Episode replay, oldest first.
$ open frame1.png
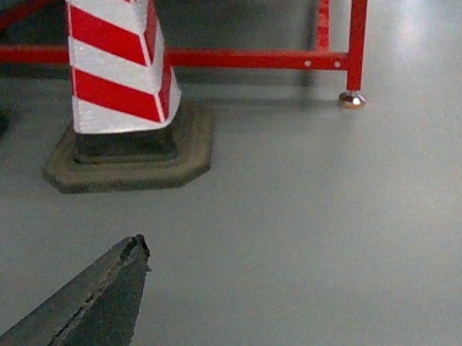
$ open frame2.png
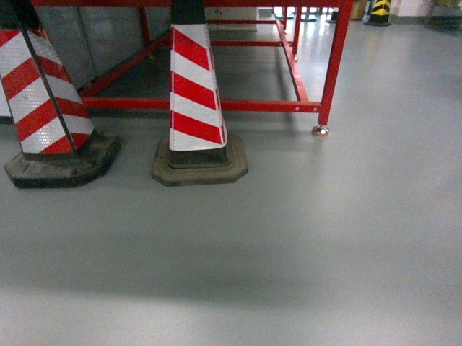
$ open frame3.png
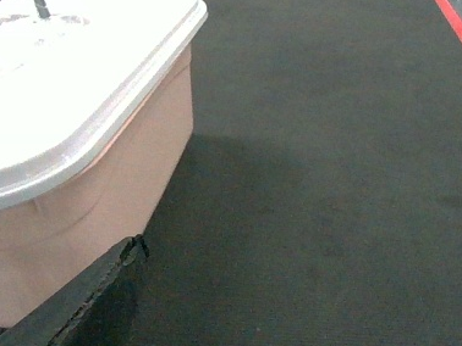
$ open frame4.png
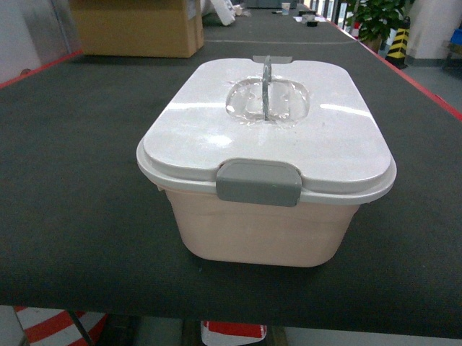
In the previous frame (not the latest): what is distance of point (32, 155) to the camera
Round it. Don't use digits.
ten inches
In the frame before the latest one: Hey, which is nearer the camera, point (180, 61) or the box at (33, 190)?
the box at (33, 190)
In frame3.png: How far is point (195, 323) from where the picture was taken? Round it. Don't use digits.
fourteen inches
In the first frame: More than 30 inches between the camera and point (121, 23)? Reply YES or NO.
YES
